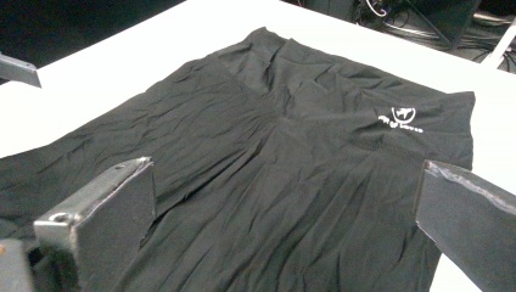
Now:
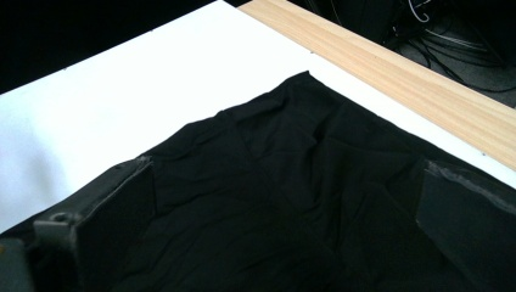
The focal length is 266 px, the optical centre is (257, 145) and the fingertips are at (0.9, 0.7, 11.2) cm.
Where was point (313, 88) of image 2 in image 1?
[267, 35]
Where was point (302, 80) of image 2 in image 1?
[260, 31]
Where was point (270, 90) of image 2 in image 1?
[241, 42]
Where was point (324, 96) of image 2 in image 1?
[276, 39]
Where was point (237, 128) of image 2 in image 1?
[219, 60]
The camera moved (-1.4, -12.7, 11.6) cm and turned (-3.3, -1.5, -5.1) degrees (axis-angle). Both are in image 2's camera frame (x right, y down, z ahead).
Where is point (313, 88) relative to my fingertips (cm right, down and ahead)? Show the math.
Same point in image 1: (267, 35)
Lens distortion: small
With the camera's turn undone = (267, 35) rotated by (3.3, 1.5, 5.1) degrees = (285, 18)
Parallax in y = 18 - 88 = -70 px
Pixels from centre = 18 - 145 = -127 px
Depth = (focal length * move down - pixels from centre * move ahead) / parallax = (266 * (-12.7) - (-127) * 11.6) / (-70) = (-3378.2 - (-1473.2)) / (-70) = -1905 / (-70) = 27.2 cm
Right of the camera ~ 5.7 cm
Down from the camera ~ -6.0 cm
Offset = (right, down, depth) - fingertips = (5.7, -6.0, 27.2) - (0.9, 0.7, 11.2) = (4.8, -6.7, 16.0) cm
Between the fingers? no
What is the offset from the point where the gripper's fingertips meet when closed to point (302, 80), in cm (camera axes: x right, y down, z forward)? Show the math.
Same point in image 1: (260, 31)
Lens distortion: small
With the camera's turn undone = (260, 31) rotated by (3.3, 1.5, 5.1) degrees = (278, 13)
Parallax in y = 13 - 80 = -67 px
Pixels from centre = 13 - 145 = -132 px
Depth = (focal length * move down - pixels from centre * move ahead) / parallax = (266 * (-12.7) - (-132) * 11.6) / (-67) = (-3378.2 - (-1531.2)) / (-67) = -1847 / (-67) = 27.6 cm
Right of the camera = (x - centre x) * depth / focal length = (302 - 257) * 27.6 / 266 = 4.7 cm
Down from the camera = (y - centre y) * depth / focal length = (80 - 145) * 27.6 / 266 = -6.7 cm
Offset = (right, down, depth) - fingertips = (4.7, -6.7, 27.6) - (0.9, 0.7, 11.2) = (3.8, -7.4, 16.4) cm
Between the fingers? no
